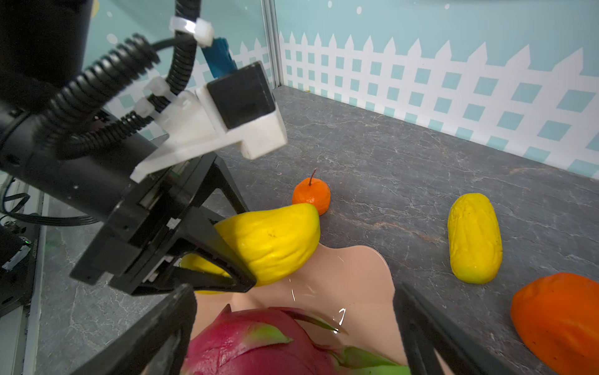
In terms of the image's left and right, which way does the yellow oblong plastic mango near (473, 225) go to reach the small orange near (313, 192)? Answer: left
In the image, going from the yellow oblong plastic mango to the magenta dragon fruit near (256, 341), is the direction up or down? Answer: down
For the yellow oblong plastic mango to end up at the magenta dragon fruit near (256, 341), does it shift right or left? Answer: left
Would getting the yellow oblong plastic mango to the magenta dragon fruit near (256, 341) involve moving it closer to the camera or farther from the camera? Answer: closer
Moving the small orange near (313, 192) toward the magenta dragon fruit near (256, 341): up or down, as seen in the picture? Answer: down
